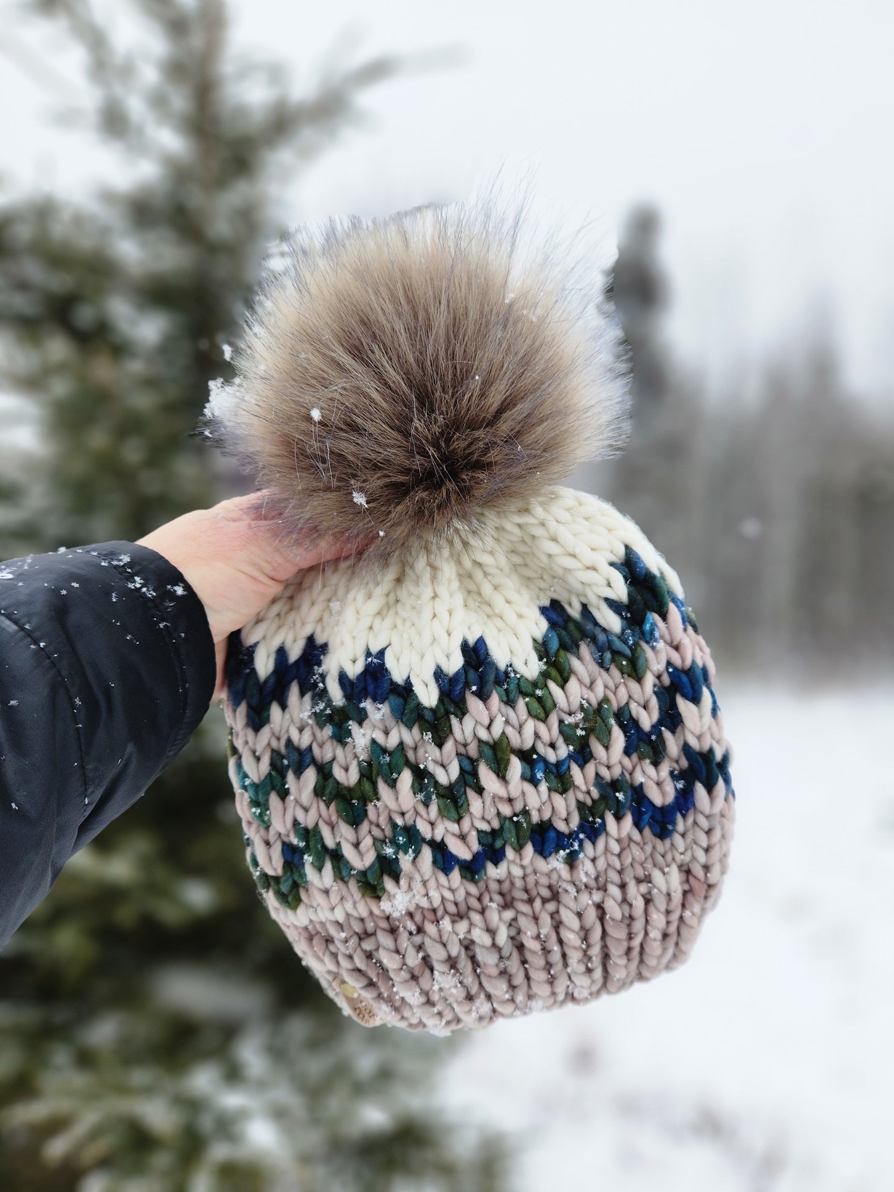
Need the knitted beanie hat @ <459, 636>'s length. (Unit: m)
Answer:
0.345 metres.
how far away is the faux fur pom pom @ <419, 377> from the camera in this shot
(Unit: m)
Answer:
0.330 metres.
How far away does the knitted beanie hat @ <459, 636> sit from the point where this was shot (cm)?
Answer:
34.9 centimetres.
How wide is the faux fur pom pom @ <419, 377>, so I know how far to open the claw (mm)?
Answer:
173 millimetres.
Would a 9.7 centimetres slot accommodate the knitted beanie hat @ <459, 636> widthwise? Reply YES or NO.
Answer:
NO.
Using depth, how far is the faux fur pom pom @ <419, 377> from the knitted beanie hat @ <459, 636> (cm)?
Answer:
10.8 centimetres.
